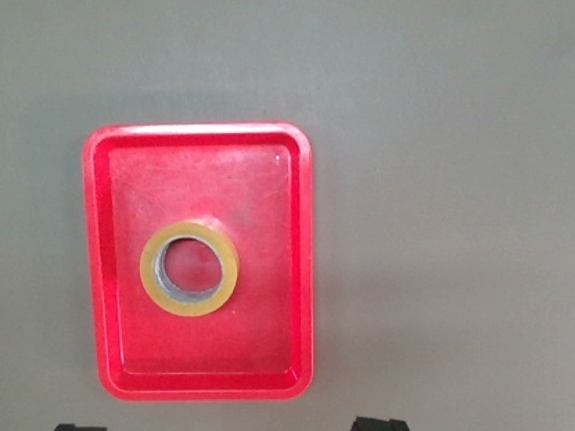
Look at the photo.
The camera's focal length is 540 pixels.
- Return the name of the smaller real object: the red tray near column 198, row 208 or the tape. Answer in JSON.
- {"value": "tape"}
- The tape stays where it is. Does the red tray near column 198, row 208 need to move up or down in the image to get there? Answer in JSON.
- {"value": "down"}
